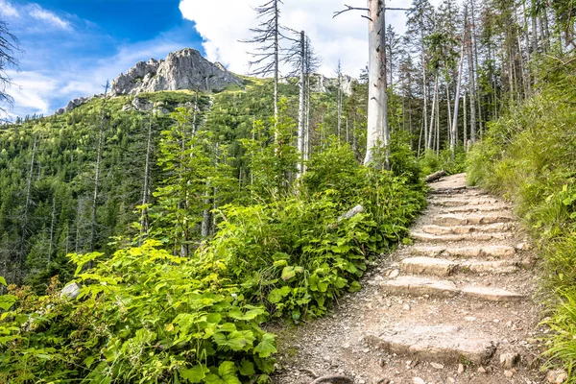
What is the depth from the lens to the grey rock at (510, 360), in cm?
214.1
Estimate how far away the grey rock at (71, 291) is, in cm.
319.2
